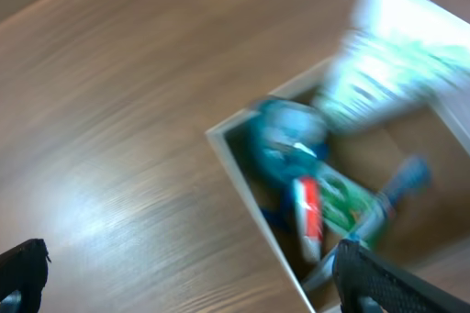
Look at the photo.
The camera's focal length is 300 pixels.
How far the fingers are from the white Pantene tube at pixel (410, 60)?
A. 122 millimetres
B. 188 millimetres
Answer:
B
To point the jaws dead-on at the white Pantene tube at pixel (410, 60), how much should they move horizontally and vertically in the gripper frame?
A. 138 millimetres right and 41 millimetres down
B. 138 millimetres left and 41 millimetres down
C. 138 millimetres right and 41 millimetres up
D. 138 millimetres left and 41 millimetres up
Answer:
C
